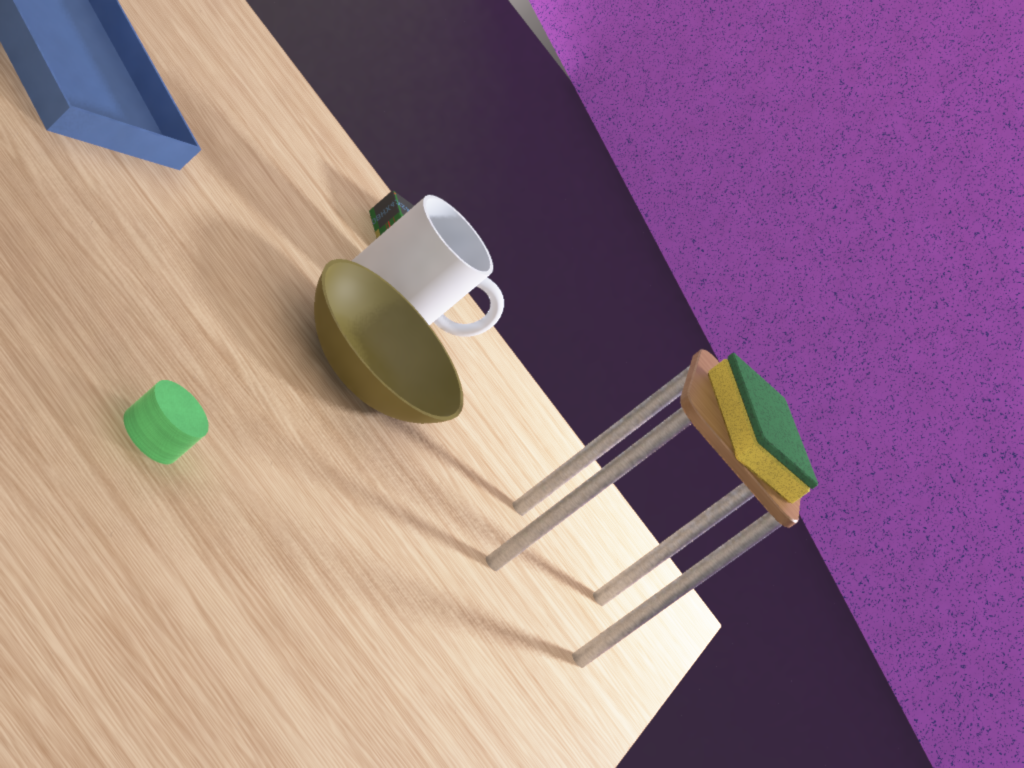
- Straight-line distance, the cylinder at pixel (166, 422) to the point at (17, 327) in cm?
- ~9 cm
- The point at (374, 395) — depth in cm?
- ~122 cm
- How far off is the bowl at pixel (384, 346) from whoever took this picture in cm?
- ~132 cm
